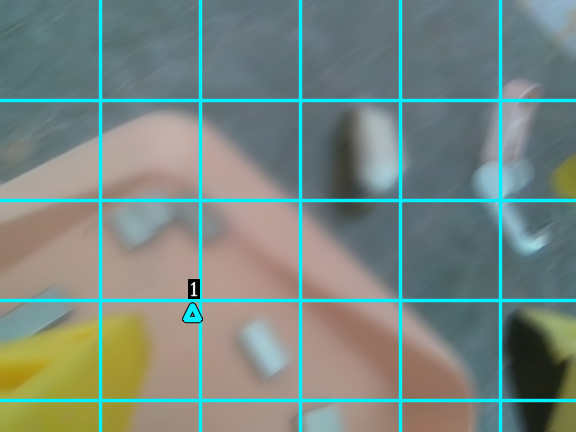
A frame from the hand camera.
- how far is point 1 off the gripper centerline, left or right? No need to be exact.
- Maybe 0.06 m left.
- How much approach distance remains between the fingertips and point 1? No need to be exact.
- About 0.07 m, forward only.
